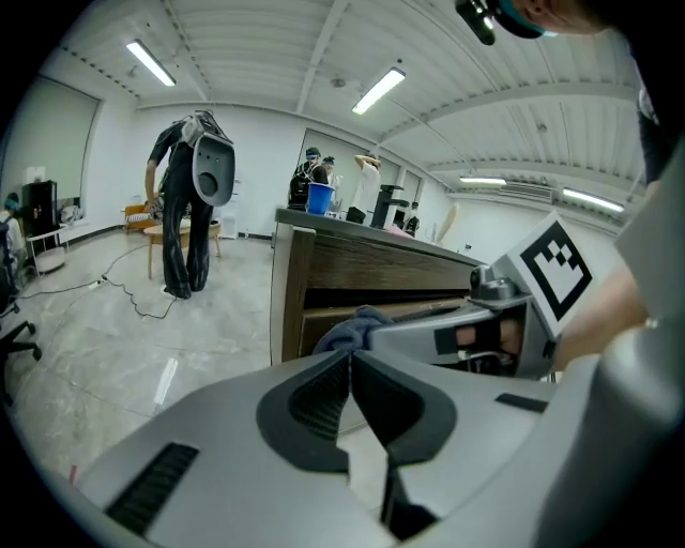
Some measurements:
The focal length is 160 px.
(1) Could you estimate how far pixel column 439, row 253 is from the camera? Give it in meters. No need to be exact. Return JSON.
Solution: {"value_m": 0.21}
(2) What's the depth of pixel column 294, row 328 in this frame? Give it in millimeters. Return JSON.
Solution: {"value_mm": 156}
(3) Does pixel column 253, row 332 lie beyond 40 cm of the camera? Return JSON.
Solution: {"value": true}
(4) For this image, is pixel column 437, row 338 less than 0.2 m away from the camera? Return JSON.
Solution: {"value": true}
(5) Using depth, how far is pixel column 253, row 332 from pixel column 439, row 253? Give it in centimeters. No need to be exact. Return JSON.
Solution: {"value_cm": 107}
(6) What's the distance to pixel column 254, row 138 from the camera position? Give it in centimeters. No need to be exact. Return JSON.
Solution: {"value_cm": 238}
